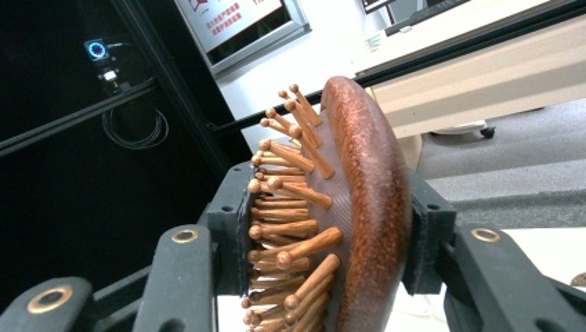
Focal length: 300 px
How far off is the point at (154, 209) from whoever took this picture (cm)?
134.6
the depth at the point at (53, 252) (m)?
1.062
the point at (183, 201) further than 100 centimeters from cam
Yes.
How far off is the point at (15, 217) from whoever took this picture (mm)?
995
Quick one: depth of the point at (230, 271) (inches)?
3.2
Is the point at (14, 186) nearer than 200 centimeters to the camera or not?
Yes.
